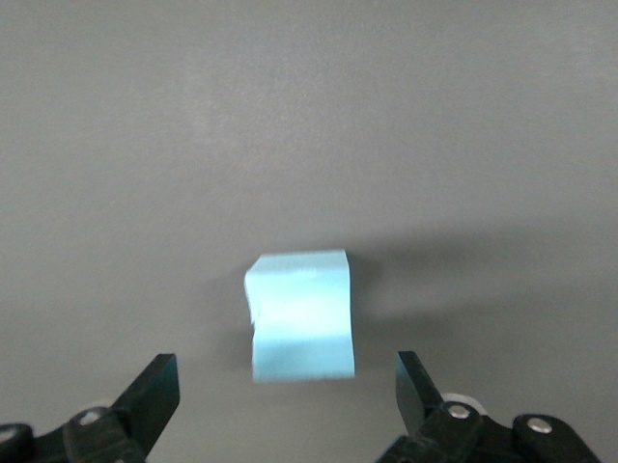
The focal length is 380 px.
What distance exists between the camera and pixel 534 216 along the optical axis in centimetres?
25.3

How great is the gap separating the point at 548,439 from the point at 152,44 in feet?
0.950

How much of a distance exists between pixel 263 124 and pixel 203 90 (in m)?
0.047

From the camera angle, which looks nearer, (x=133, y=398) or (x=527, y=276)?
(x=133, y=398)

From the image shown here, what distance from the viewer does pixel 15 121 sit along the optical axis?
257 mm

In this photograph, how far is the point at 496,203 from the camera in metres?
0.253

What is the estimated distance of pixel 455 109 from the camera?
247mm

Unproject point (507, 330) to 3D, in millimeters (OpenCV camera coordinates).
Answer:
(138, 67, 263)

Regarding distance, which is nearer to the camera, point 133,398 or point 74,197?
point 133,398

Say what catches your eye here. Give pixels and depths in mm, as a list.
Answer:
- blue block [301, 316]: 209 mm

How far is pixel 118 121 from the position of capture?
25.5 cm

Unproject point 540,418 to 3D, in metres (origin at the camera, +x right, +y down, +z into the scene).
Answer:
(0.061, 0.049, 0.099)

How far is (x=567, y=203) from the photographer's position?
252mm

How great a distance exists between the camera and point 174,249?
10.41 inches

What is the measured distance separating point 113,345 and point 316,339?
165 mm

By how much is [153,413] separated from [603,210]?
11.48 inches

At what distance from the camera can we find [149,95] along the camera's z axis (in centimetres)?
25.2

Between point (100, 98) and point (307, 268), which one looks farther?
point (100, 98)
